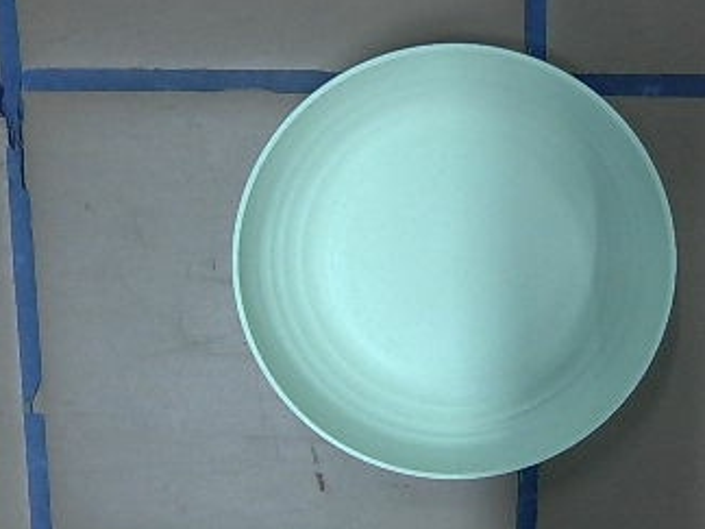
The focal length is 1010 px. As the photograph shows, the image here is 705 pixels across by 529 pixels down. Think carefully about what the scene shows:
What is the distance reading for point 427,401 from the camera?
487 millimetres

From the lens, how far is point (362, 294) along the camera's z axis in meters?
0.481

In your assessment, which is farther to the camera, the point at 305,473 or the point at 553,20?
the point at 305,473

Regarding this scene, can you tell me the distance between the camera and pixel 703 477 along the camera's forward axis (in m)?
0.489

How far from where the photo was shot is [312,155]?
464 mm

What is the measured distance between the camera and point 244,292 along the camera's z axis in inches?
18.17

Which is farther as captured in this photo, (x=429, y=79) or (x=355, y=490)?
(x=355, y=490)

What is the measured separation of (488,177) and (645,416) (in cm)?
14.3

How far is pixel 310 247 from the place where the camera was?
476 mm

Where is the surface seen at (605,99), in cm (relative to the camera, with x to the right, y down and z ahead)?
(11.7, -7.7, 46.0)

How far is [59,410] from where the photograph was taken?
0.510 m

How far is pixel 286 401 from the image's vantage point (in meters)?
0.468

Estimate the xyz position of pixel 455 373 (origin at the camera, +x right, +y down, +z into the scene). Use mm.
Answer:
(50, 53, 485)

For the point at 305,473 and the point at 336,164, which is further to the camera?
the point at 305,473

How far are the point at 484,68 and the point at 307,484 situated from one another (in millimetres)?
221

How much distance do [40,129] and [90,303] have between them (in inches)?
3.32

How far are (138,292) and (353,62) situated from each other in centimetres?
15.0

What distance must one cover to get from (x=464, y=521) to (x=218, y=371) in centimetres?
14.4

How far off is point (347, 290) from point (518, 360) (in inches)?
3.51

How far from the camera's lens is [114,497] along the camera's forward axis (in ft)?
1.693

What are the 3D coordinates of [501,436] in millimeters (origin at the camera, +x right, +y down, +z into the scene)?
(71, 83, 478)
